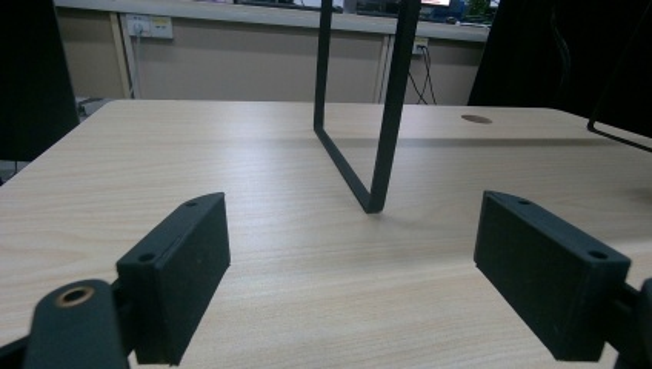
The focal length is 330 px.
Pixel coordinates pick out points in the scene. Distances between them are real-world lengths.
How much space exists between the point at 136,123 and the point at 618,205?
2.134ft

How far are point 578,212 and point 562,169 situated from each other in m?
0.142

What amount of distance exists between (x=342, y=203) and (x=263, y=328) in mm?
163

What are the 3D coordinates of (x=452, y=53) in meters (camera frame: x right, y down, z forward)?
(0.743, -0.773, 1.950)

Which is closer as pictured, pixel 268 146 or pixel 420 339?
pixel 420 339

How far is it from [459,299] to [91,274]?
24.7 cm

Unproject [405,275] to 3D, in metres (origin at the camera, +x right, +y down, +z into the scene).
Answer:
(0.058, 0.066, 0.243)

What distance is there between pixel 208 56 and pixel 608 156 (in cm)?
171.3

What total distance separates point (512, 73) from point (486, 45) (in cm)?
30.6

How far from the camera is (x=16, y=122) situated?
2.904 feet

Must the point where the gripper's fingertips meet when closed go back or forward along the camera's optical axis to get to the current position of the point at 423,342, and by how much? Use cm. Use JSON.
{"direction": "forward", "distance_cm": 7.9}

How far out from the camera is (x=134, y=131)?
0.471 m

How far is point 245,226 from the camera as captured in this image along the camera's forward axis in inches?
11.13

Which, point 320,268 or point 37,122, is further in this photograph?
point 37,122

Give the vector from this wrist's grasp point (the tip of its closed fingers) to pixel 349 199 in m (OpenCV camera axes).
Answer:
(0.015, 0.007, 0.230)

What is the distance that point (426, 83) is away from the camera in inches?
79.02

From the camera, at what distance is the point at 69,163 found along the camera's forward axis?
0.367m

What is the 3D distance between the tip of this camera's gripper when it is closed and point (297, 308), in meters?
0.121

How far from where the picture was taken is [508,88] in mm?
1553

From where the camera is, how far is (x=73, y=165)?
362mm

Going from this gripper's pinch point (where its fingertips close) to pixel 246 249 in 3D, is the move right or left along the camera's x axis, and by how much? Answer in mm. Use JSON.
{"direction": "left", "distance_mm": 70}

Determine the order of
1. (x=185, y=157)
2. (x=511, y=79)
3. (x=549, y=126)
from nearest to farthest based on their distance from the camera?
(x=185, y=157) → (x=549, y=126) → (x=511, y=79)

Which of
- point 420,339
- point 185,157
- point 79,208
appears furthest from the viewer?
point 185,157

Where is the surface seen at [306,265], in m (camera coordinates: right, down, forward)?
(-0.014, 0.059, 0.245)

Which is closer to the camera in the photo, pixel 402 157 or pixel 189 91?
pixel 402 157

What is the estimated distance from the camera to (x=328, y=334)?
192 millimetres

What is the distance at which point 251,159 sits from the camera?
0.413 m
